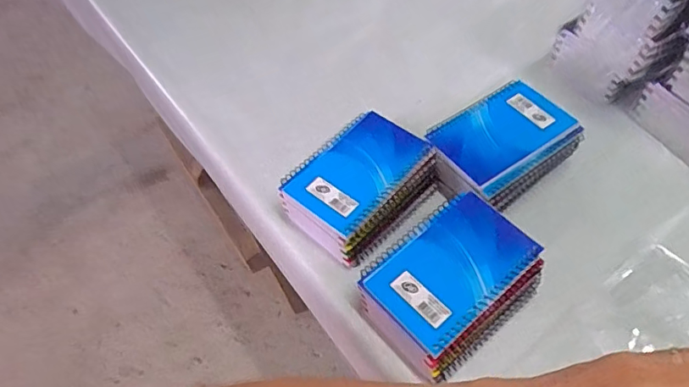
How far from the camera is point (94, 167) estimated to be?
4.921ft

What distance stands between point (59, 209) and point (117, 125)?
11.84 inches

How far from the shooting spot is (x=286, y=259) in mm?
540

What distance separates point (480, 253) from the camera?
1.337 ft

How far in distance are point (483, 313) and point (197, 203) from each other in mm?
1083

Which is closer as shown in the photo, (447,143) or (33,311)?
(447,143)

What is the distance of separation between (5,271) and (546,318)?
1.375m

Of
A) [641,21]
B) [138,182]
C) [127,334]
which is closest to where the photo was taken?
[641,21]

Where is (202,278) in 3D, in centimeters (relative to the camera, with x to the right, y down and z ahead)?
(-36.8, 22.1, 131.9)

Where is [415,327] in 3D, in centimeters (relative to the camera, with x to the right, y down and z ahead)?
(5.5, 10.3, 38.4)

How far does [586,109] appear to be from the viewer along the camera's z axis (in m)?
0.558

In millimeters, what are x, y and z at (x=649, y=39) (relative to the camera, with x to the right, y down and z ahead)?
(285, -144, 457)

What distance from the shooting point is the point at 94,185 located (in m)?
1.486

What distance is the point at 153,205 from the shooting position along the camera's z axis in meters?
1.431

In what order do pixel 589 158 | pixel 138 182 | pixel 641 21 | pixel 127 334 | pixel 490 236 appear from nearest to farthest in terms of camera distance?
1. pixel 490 236
2. pixel 641 21
3. pixel 589 158
4. pixel 127 334
5. pixel 138 182

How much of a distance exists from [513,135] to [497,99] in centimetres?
4.7

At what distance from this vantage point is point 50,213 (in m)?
1.464

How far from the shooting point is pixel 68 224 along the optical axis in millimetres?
1417

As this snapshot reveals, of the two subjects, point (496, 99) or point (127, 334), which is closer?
point (496, 99)

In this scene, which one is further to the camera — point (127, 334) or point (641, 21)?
point (127, 334)

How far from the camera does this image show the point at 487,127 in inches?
19.15

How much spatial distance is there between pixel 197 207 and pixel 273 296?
1.070ft

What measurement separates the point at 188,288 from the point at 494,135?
1.039 metres
